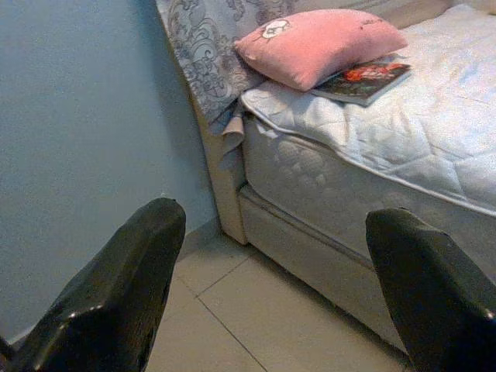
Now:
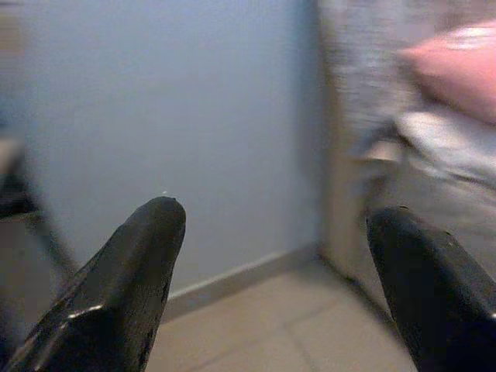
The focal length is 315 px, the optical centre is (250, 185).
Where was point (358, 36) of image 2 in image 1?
[189, 33]
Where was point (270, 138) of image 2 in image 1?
[143, 132]
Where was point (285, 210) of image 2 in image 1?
[175, 196]
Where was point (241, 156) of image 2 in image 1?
[119, 153]
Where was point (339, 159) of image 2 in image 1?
[208, 140]
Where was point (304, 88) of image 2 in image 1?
[165, 84]
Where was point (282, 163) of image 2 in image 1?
[160, 153]
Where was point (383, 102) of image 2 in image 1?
[225, 85]
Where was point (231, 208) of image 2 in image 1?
[121, 203]
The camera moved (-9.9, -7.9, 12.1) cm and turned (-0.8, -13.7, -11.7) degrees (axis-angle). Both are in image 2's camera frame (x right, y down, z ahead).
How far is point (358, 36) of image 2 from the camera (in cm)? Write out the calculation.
Same point in image 1: (189, 33)
Lens distortion: small
Corrected for the turn = (189, 33) rotated by (0.8, 13.7, 11.7) degrees = (297, 27)
Parallax in x = 297 - 358 = -61 px
Pixels from centre = 297 - 250 = 47 px
Depth = (focal length * move right - pixels from centre * move ahead) / parallax = (315 * (-9.9) - 47 * 12.1) / (-61) = (-3118.5 - 568.7) / (-61) = -3687.2 / (-61) = 60.4 cm
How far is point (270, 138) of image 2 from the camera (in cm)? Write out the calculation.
Same point in image 1: (143, 132)
Lens distortion: small
Corrected for the turn = (143, 132) rotated by (0.8, 13.7, 11.7) degrees = (234, 118)
Parallax in x = 234 - 270 = -36 px
Pixels from centre = 234 - 250 = -16 px
Depth = (focal length * move right - pixels from centre * move ahead) / parallax = (315 * (-9.9) - (-16) * 12.1) / (-36) = (-3118.5 - (-193.6)) / (-36) = -2924.9 / (-36) = 81.2 cm
